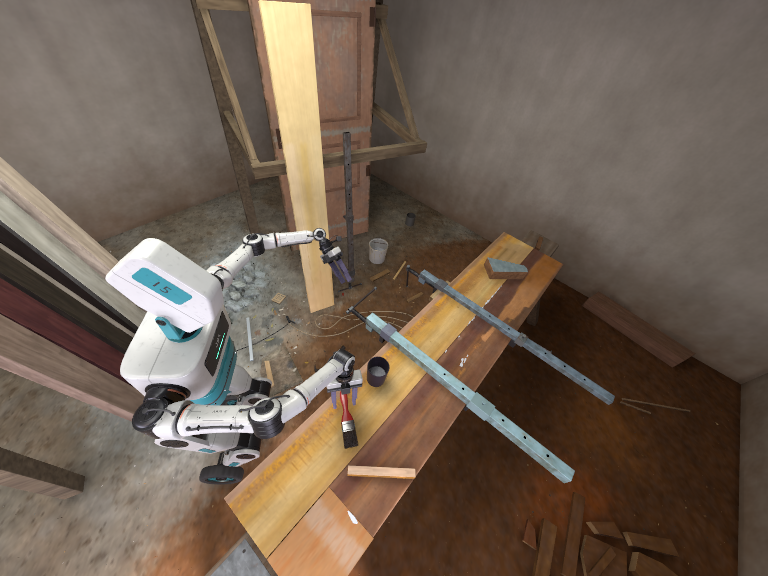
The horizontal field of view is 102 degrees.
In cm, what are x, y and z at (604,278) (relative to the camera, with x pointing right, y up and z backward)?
(200.2, 8.6, -282.3)

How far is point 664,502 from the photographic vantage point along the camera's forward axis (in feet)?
6.24

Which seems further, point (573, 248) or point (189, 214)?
point (189, 214)

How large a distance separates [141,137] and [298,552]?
122.56 inches

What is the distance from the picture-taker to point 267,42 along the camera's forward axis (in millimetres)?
1447

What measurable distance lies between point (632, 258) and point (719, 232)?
20.59 inches

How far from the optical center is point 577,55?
216.7 cm

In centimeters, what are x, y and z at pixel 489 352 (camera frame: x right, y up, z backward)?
(51.2, -31.3, -151.0)

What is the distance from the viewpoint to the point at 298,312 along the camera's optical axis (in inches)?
98.25

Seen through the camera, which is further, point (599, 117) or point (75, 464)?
point (599, 117)

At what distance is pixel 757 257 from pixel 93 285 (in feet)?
13.08

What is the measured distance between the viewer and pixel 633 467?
2.01 metres

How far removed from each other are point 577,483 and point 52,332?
9.041ft

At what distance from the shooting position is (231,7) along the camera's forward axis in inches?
69.36

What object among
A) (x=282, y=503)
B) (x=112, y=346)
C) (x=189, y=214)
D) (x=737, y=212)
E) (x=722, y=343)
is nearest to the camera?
(x=282, y=503)

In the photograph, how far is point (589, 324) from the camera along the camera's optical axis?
109.61 inches

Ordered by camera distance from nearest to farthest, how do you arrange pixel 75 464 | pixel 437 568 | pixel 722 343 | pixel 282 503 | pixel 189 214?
pixel 282 503
pixel 437 568
pixel 75 464
pixel 722 343
pixel 189 214

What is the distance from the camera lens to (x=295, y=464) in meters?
1.10

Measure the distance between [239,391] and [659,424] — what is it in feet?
9.24

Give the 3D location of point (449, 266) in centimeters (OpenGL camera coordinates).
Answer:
(64.6, 21.2, -306.7)

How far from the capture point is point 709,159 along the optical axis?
6.601 ft

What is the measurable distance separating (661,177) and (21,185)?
3.58m
